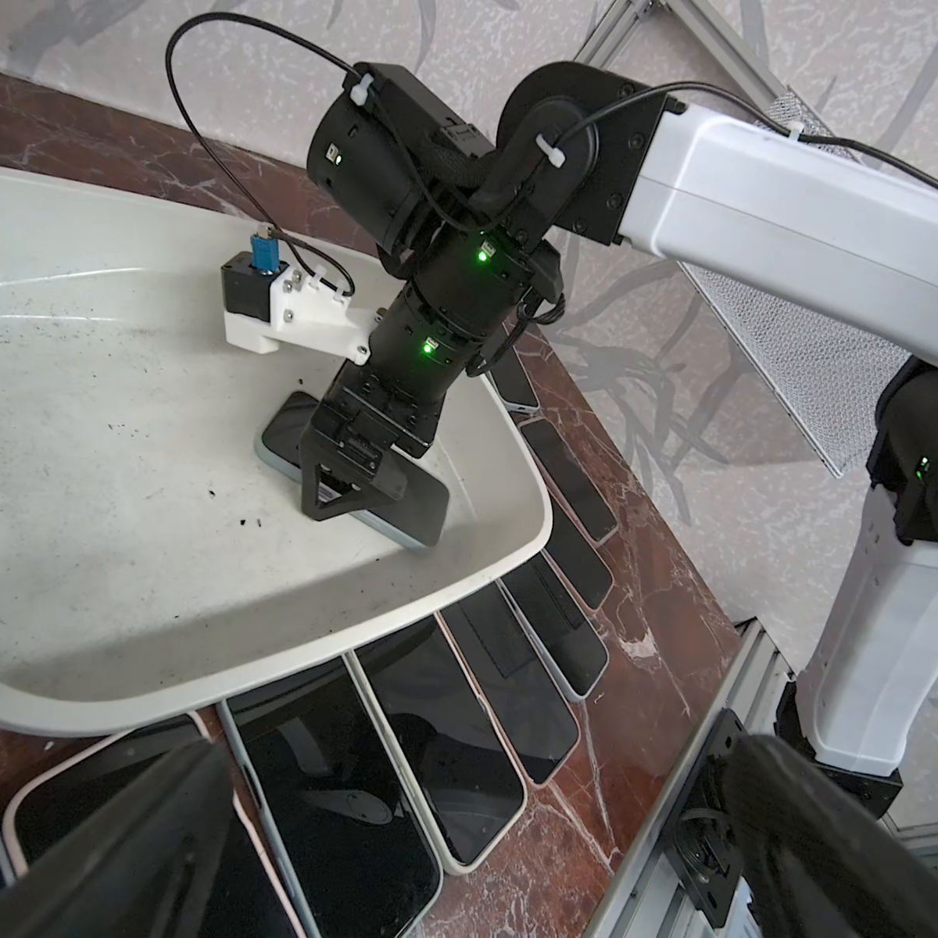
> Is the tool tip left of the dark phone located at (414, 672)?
no
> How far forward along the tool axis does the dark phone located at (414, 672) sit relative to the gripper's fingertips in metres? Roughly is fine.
0.19 m
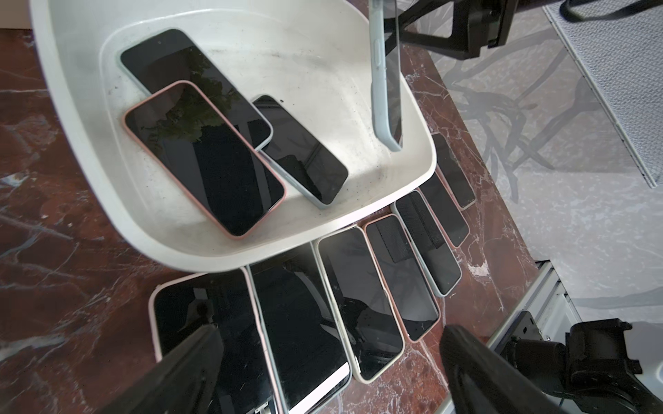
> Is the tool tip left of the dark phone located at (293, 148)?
no
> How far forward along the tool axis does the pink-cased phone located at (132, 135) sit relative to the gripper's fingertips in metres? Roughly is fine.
0.15 m
